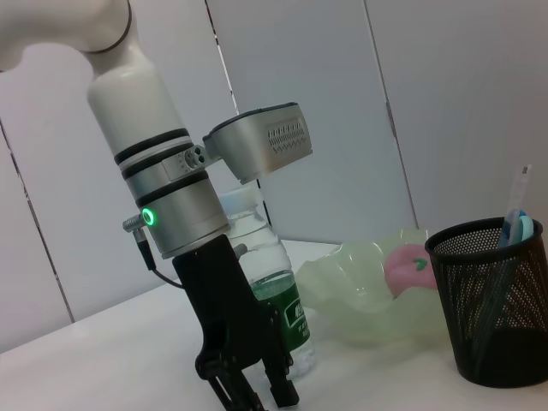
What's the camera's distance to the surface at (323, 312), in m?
0.497
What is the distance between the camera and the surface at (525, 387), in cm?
37.2
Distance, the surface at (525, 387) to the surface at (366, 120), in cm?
43.5
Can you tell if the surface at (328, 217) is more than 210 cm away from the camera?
No.
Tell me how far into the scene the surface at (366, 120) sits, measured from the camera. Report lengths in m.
0.725
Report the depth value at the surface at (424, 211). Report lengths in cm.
69.1
